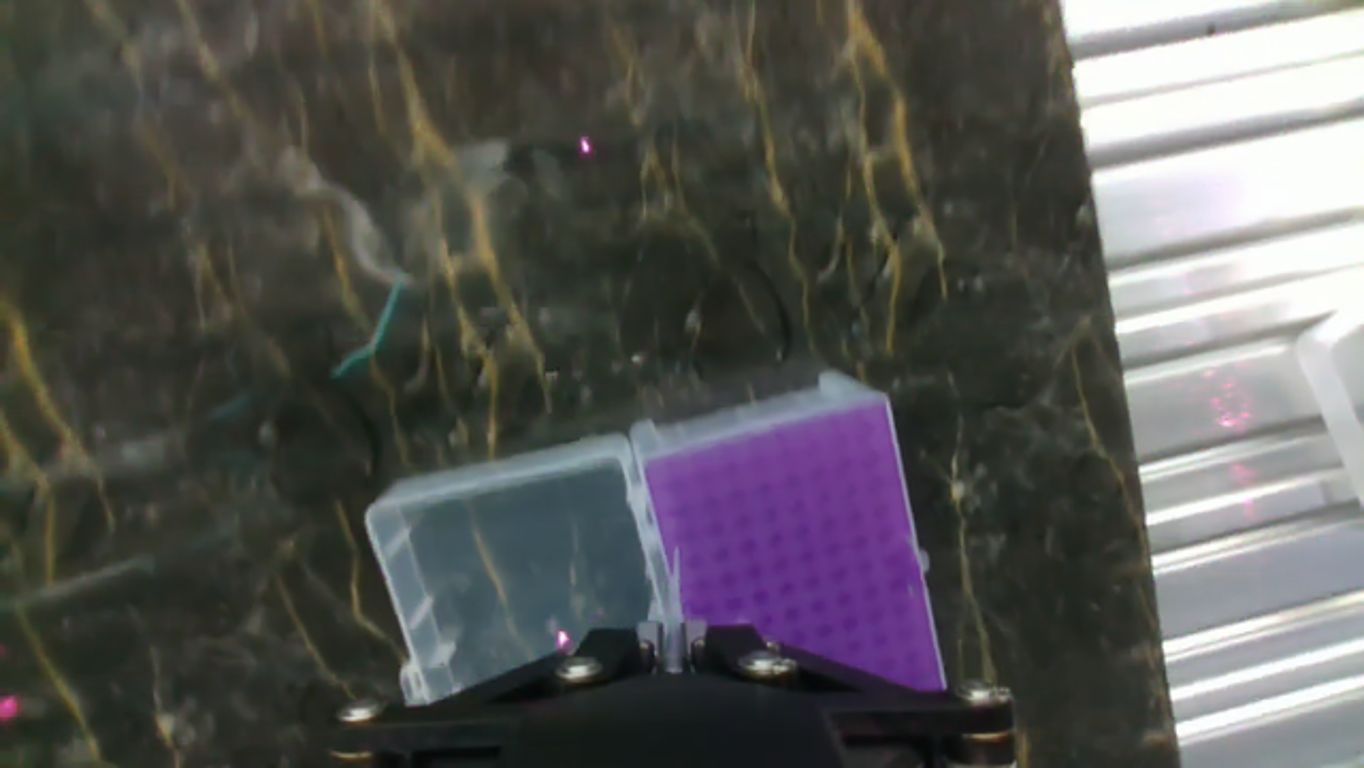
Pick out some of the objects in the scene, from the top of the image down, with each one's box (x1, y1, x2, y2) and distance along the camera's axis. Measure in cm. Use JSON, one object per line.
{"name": "ribbed metal tray", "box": [1063, 0, 1364, 768], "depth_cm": 35.3}
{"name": "purple pipette tip box", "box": [633, 373, 944, 691], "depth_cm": 30.7}
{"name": "clear plastic box lid", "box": [367, 435, 667, 704], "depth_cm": 34.1}

